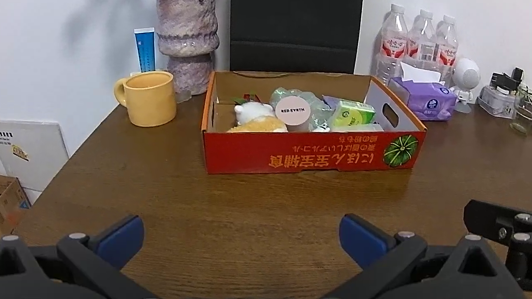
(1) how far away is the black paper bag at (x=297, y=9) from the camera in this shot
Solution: 0.534 metres, roughly.
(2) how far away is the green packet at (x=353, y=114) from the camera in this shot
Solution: 0.447 metres, roughly.
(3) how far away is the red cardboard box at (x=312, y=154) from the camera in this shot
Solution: 0.412 metres, roughly.
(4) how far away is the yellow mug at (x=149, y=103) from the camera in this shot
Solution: 0.521 metres, roughly.
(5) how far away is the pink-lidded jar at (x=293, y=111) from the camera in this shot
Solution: 0.469 metres, roughly.
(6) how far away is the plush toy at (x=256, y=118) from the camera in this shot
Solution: 0.448 metres, roughly.
